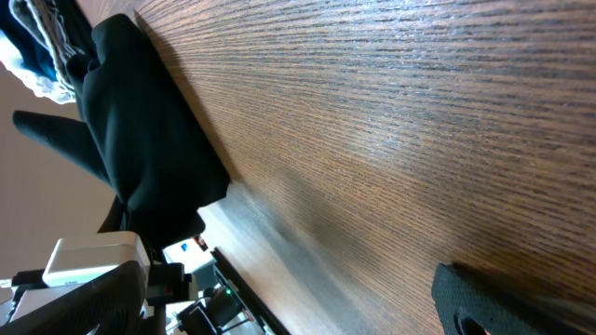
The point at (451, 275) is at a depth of 86 mm.
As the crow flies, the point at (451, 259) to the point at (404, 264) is 25 mm.
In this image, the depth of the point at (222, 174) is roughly 253 mm.
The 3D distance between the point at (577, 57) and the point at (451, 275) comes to 63 mm.
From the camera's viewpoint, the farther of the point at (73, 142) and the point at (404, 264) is the point at (73, 142).
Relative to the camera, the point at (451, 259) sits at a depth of 92 mm.
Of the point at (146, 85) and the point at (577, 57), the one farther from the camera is the point at (146, 85).
